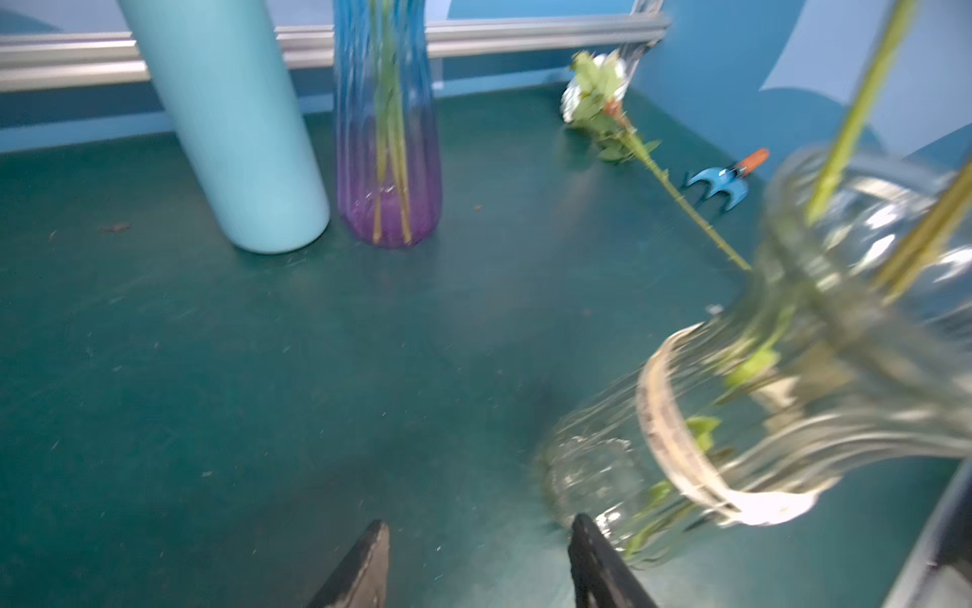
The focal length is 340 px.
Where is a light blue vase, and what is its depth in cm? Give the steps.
Location: (232, 136)
Opposite edges: (178, 137), (293, 87)
Size in the image = √((293 − 178)² + (137 − 87)²) = 125 px
Physical size ≈ 8.6 cm
Depth = focal length × physical size / size in the image = 340 × 8.6 / 125 = 23.4 cm
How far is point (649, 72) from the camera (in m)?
0.64
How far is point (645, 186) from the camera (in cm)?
46.5
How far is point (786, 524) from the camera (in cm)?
24.9
